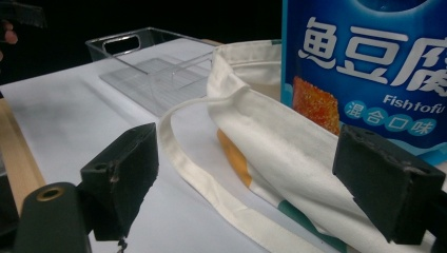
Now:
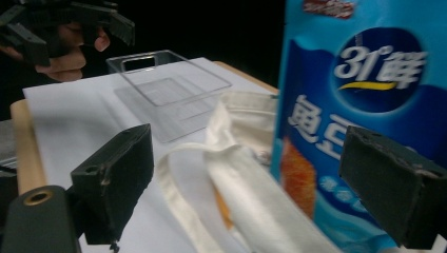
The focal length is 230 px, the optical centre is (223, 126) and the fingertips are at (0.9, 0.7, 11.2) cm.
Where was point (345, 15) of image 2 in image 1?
out of view
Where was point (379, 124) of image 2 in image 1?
[409, 23]
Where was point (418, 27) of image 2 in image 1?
out of view
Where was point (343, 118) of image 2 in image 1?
[365, 28]
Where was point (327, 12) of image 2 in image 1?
out of view
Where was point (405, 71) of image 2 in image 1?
out of view
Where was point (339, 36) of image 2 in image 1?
out of view
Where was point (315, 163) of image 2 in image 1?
[337, 92]
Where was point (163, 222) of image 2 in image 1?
[176, 190]
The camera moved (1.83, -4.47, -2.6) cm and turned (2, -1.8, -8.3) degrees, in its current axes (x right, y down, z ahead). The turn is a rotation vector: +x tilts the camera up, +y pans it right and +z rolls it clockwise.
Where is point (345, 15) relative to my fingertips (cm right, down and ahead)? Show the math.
Same point in image 1: out of view, so can't triangulate
Depth by eye ~ 17.8 cm
Right of the camera ~ 9.6 cm
Down from the camera ~ -8.7 cm
From the fingertips = (right, down, depth) - fingertips = (9.6, -8.7, 17.8) - (0.9, 0.7, 11.2) = (8.7, -9.4, 6.6) cm
Between the fingers? no
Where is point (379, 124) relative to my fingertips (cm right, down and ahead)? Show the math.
Same point in image 1: (409, 23)
Lens distortion: small
Without the rotation = (409, 23) rotated by (-2, 1.8, 8.3) degrees = (431, 58)
Parallax in y = 58 - 124 = -66 px
Pixels from centre = 58 - 126 = -68 px
Depth = (focal length * move down - pixels from centre * move ahead) / parallax = (230 * (-4.47) - (-68) * (-2.6)) / (-66) = (-1028.1 - 176.8) / (-66) = -1204.9 / (-66) = 18.3 cm
Right of the camera = (x - centre x) * depth / focal length = (379 - 223) * 18.3 / 230 = 12.4 cm
Down from the camera = (y - centre y) * depth / focal length = (124 - 126) * 18.3 / 230 = -0.2 cm
From the fingertips = (right, down, depth) - fingertips = (12.4, -0.2, 18.3) - (0.9, 0.7, 11.2) = (11.5, -0.9, 7.1) cm
Between the fingers? no
